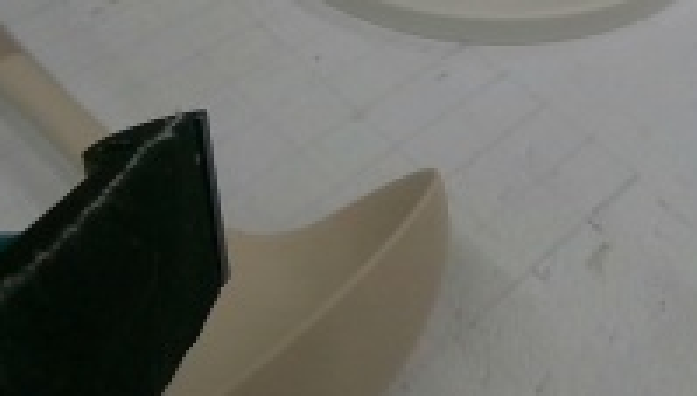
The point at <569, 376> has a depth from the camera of 189 millimeters.
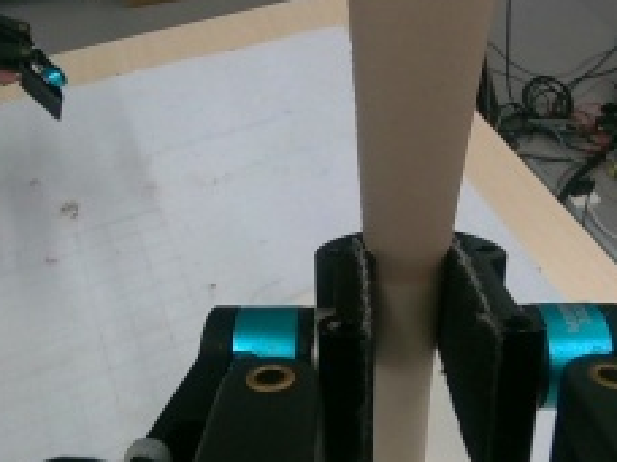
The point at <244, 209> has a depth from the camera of 519 millimeters.
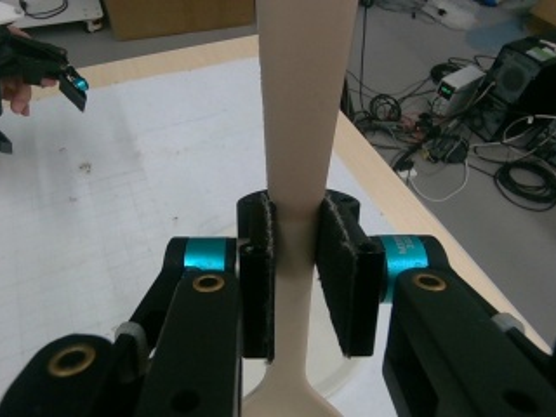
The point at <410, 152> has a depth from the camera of 1546 millimeters.
